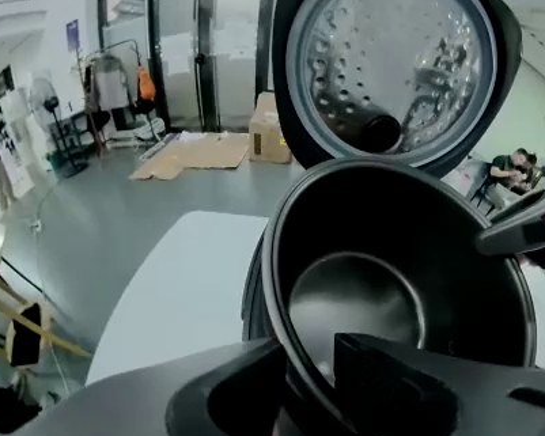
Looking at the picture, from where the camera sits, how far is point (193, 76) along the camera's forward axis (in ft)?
8.39

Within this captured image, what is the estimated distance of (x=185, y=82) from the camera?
2.62m

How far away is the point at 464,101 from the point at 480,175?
323.1cm

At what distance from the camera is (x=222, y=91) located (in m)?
2.72

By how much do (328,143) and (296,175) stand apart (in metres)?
2.02

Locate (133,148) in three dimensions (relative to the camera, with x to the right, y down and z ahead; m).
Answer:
(-2.092, -1.046, 2.825)

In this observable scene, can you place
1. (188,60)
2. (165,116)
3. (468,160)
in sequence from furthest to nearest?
(165,116)
(188,60)
(468,160)

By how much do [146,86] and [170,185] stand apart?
1.50 m

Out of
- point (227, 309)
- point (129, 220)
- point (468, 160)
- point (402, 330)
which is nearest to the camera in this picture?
point (402, 330)

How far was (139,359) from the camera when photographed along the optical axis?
0.836ft

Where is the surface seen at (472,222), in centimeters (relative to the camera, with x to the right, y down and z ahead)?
(20.2, 0.0, 15.1)

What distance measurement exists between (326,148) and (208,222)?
1.149 feet

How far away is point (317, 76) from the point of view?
0.18 metres

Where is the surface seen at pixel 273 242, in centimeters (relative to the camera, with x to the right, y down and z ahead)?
(0.1, 1.5, 12.2)

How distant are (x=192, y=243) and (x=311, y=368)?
39.6cm

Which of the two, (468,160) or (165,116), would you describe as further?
(165,116)

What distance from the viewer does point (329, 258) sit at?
174 mm

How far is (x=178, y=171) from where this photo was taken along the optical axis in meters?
2.25

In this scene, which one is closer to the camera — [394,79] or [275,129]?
[394,79]

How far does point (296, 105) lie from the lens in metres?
0.19

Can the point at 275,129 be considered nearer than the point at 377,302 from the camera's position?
No

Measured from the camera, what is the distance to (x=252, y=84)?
2626mm

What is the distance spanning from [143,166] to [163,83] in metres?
1.34
